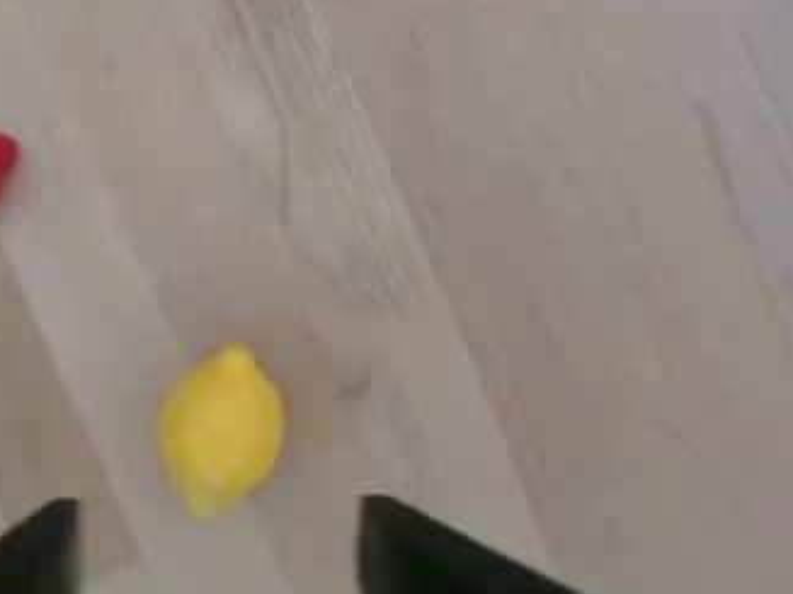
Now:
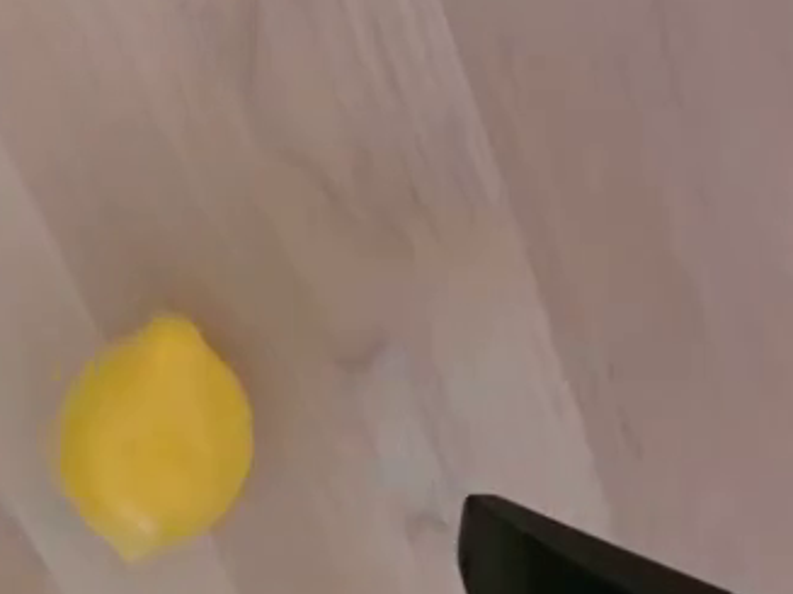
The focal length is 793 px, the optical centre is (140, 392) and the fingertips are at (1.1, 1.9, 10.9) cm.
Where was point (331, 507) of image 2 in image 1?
[336, 494]
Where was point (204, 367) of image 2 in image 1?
[254, 375]
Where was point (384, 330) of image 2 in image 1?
[369, 372]
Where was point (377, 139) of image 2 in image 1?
[359, 247]
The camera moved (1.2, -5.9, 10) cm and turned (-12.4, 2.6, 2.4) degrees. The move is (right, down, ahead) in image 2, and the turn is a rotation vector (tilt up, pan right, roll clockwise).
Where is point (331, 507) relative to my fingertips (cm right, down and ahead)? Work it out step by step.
Match in image 1: (336, 494)
Lens distortion: small
With the camera's turn undone = (336, 494) rotated by (12.4, -2.6, -2.4) degrees = (298, 314)
Disparity in y = 314 - 507 = -193 px
Pixels from centre = 314 - 392 = -78 px
Depth = (focal length × move down - pixels from centre × move ahead) / disparity = (793 × (-5.9) - (-78) × 10) / (-193) = (-4678.7 - (-780)) / (-193) = -3898.7 / (-193) = 20.2 cm
Right of the camera = (x - centre x) × depth / focal length = (331 - 140) × 20.2 / 793 = 4.9 cm
Down from the camera = (y - centre y) × depth / focal length = (507 - 392) × 20.2 / 793 = 2.9 cm
Offset = (right, down, depth) - fingertips = (4.9, 2.9, 20.2) - (1.1, 1.9, 10.9) = (3.8, 1.0, 9.3) cm
Between the fingers? no
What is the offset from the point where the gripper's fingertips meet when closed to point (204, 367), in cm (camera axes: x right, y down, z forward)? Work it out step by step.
Match in image 1: (254, 375)
Lens distortion: small
With the camera's turn undone = (254, 375) rotated by (12.4, -2.6, -2.4) degrees = (216, 196)
Disparity in y = 196 - 367 = -171 px
Pixels from centre = 196 - 392 = -196 px
Depth = (focal length × move down - pixels from centre × move ahead) / disparity = (793 × (-5.9) - (-196) × 10) / (-171) = (-4678.7 - (-1960)) / (-171) = -2718.7 / (-171) = 15.9 cm
Right of the camera = (x - centre x) × depth / focal length = (204 - 140) × 15.9 / 793 = 1.3 cm
Down from the camera = (y - centre y) × depth / focal length = (367 - 392) × 15.9 / 793 = -0.5 cm
Offset = (right, down, depth) - fingertips = (1.3, -0.5, 15.9) - (1.1, 1.9, 10.9) = (0.2, -2.4, 5.0) cm
Between the fingers? no
